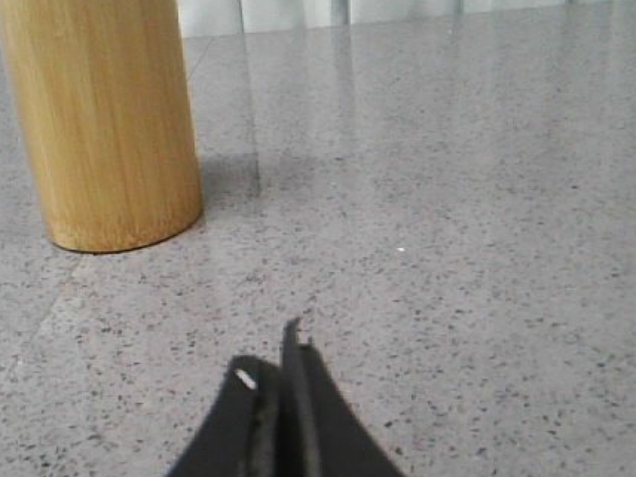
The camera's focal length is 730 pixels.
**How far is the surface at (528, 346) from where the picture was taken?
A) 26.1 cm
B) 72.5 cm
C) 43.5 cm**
A)

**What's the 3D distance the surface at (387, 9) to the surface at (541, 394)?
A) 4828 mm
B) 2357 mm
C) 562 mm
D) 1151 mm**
C)

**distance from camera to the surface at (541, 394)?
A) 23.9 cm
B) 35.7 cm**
A)

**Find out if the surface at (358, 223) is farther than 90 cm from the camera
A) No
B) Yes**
A)

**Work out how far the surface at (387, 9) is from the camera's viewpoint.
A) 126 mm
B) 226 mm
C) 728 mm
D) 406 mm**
C)

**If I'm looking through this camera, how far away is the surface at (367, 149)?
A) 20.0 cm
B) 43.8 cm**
B)

